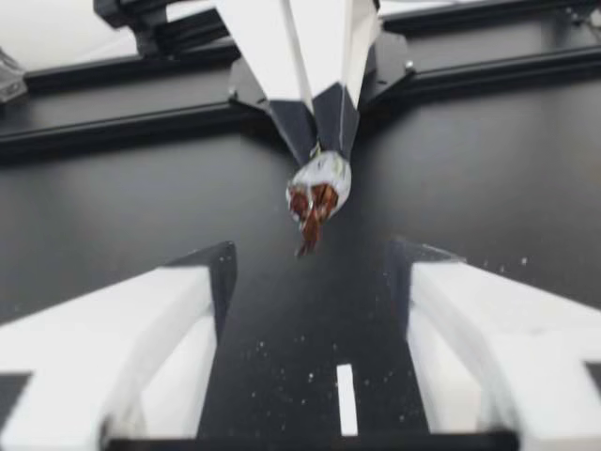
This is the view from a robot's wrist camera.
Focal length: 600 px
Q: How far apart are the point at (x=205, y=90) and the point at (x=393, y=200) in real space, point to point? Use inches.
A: ~12.7 inches
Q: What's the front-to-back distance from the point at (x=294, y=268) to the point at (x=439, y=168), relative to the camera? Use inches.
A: Looks like 2.7 inches.
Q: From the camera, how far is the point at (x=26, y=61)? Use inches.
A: Around 32.8 inches.
